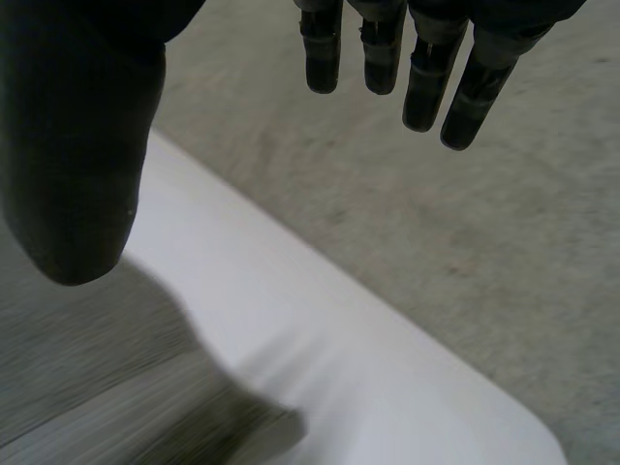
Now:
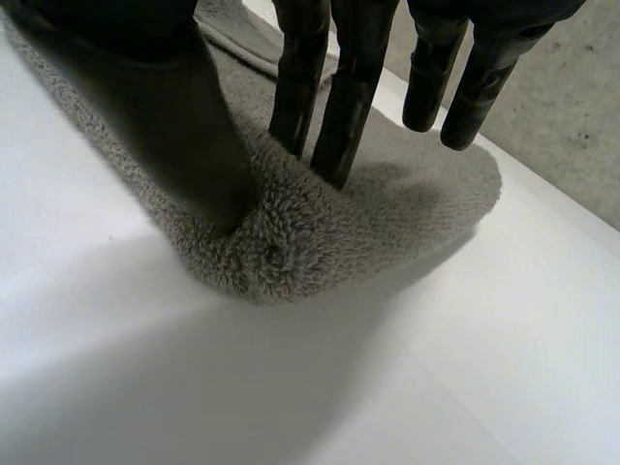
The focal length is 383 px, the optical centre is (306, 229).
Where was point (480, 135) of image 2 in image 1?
[261, 212]
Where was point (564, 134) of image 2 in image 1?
[323, 211]
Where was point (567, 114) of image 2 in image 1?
[323, 195]
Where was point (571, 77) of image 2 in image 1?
[322, 165]
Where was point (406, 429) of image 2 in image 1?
out of view
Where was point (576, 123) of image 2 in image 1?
[331, 202]
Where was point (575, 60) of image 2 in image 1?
[323, 152]
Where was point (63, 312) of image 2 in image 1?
out of view
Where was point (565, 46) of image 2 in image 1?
[315, 140]
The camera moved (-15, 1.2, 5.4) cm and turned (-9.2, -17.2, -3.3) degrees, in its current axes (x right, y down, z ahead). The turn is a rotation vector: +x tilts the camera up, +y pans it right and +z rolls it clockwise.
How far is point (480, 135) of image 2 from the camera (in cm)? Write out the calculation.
Same point in image 1: (261, 212)
Lens distortion: small
Without the rotation = (261, 212) rotated by (9.2, 17.2, 3.3) degrees = (380, 149)
Parallax in x = 380 - 480 = -100 px
Pixels from centre = 380 - 306 = 74 px
Depth = (focal length × move right - pixels from centre × move ahead) / parallax = (383 × (-15) - 74 × 5.4) / (-100) = (-5745 - 399.6) / (-100) = -6144.6 / (-100) = 61.4 cm
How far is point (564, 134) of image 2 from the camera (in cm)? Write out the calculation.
Same point in image 1: (323, 211)
Lens distortion: small
Without the rotation = (323, 211) rotated by (9.2, 17.2, 3.3) degrees = (448, 149)
Parallax in x = 448 - 564 = -116 px
Pixels from centre = 448 - 306 = 142 px
Depth = (focal length × move right - pixels from centre × move ahead) / parallax = (383 × (-15) - 142 × 5.4) / (-116) = (-5745 - 766.8) / (-116) = -6511.8 / (-116) = 56.1 cm
